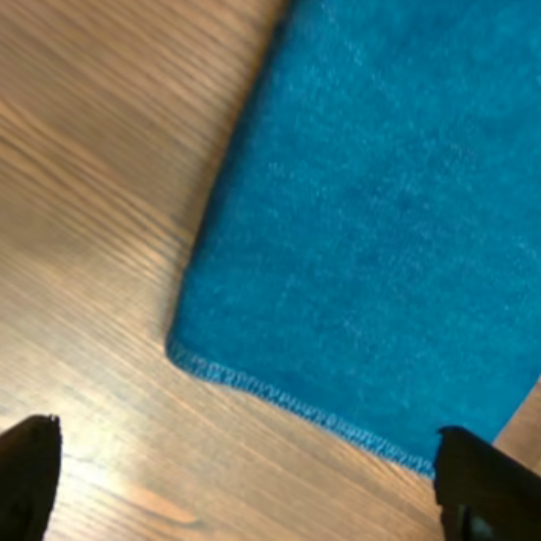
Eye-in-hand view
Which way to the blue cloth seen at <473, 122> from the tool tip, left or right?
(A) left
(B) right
B
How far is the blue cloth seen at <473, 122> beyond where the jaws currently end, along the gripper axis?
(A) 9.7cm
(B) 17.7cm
B
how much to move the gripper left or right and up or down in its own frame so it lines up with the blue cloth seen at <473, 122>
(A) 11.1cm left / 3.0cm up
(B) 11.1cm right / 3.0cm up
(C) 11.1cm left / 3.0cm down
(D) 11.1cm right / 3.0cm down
B
